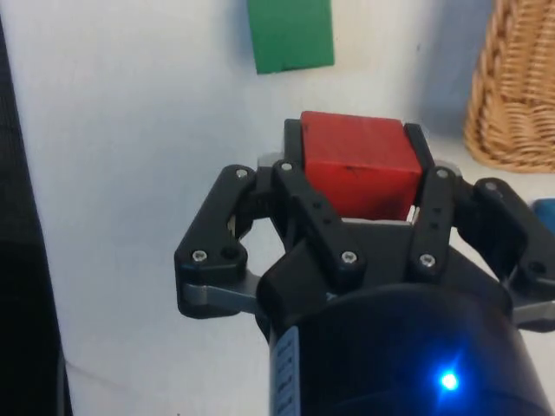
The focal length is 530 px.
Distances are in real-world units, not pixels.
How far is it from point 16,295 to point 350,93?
4.063 ft

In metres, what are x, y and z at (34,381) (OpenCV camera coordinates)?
(-0.513, 0.344, 1.114)

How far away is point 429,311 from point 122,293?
43.4cm

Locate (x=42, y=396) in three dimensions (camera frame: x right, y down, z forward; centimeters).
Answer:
(-48.1, 36.4, 108.0)

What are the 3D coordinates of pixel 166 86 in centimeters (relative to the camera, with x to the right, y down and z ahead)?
(-8.4, -9.7, 39.2)

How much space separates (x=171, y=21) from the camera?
36.7 centimetres

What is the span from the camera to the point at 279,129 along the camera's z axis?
16.12 inches

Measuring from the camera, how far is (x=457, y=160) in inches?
16.62

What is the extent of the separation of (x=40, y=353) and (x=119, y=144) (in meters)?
0.942

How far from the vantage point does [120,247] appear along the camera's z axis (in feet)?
1.559

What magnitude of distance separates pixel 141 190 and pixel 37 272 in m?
1.143

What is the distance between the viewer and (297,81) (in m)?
0.388

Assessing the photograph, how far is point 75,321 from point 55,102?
23.1 cm

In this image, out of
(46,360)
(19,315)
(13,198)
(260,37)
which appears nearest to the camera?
(260,37)

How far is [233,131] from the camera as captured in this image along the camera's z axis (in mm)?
411

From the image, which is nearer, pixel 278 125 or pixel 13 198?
pixel 278 125

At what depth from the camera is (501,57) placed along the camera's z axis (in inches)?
12.30

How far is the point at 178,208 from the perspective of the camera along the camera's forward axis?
0.451 metres

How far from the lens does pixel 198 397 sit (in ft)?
1.923

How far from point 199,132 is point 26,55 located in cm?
13.3

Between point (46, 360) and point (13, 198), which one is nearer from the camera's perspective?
point (46, 360)

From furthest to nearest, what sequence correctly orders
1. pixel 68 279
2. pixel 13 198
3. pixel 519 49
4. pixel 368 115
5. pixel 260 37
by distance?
pixel 13 198, pixel 68 279, pixel 368 115, pixel 519 49, pixel 260 37

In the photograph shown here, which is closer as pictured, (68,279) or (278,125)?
(278,125)
